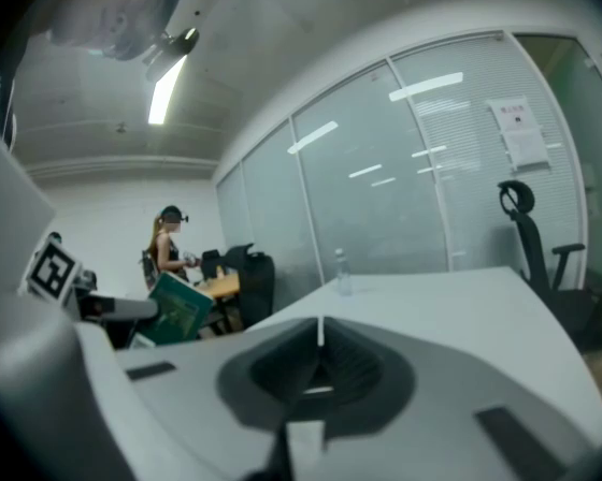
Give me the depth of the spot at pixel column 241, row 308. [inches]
The depth is 44.1 in.

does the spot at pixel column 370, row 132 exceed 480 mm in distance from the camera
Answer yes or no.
yes

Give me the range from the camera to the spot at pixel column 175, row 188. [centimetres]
That's 272.7 cm.

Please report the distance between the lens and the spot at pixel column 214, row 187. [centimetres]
Roughly 314.2 cm from the viewpoint.

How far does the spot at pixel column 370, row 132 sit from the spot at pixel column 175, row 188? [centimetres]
~342.2 cm

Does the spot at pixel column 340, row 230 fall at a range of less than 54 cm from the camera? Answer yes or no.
no

